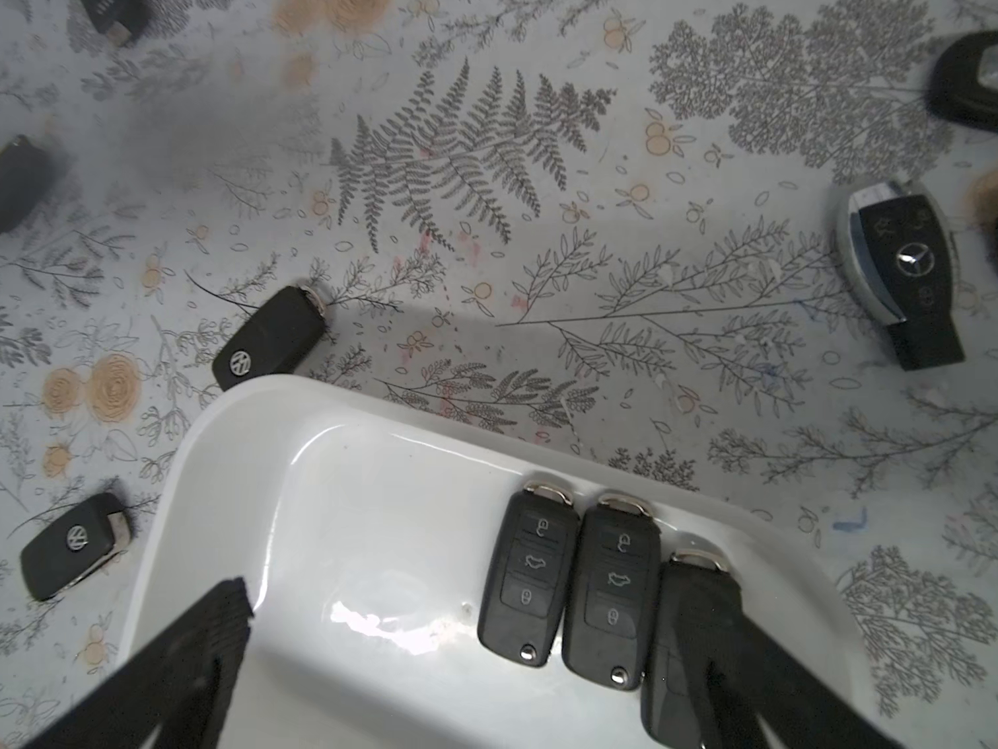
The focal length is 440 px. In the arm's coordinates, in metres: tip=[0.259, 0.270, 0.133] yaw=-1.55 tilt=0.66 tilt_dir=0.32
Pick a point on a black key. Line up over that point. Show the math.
Black key: pixel (527, 582)
Spot straight below the gripper: (516, 518)
Gap right in the picture ~ 0.004 m
Gap up in the picture ~ -0.024 m
Picture right, in the arm's axes = (cos(yaw), sin(yaw)) = (cos(-1.55), sin(-1.55)) = (0.021, -1.000)
Picture up, in the arm's axes = (-sin(yaw), cos(yaw)) = (1.000, 0.021)
Move = gap right * picture right + gap up * picture up = 0.004 * (0.021, -1.000) + (-0.024) * (1.000, 0.021) = (-0.024, -0.005) m
New position = tip + move = (0.259, 0.270) + (-0.024, -0.005) = (0.235, 0.265) m
Length of the move = sqrt((-0.024)**2 + (-0.005)**2) = 0.025 m
Lined up before moving (within 0.02 m)? 0.025 >= 0.02, so no
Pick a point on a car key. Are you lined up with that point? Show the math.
Car key: pixel (619, 541)
Spot straight below the gripper: (516, 518)
Gap right in the picture ~ 0.043 m
Gap up in the picture ~ -0.007 m
Picture right, in the arm's axes = (cos(yaw), sin(yaw)) = (cos(-1.55), sin(-1.55)) = (0.021, -1.000)
Picture up, in the arm's axes = (-sin(yaw), cos(yaw)) = (1.000, 0.021)
Move = gap right * picture right + gap up * picture up = 0.043 * (0.021, -1.000) + (-0.007) * (1.000, 0.021) = (-0.006, -0.043) m
New position = tip + move = (0.259, 0.270) + (-0.006, -0.043) = (0.253, 0.227) m
Length of the move = sqrt((-0.006)**2 + (-0.043)**2) = 0.043 m
Lined up (within 0.02 m)? 0.043 >= 0.02, so no
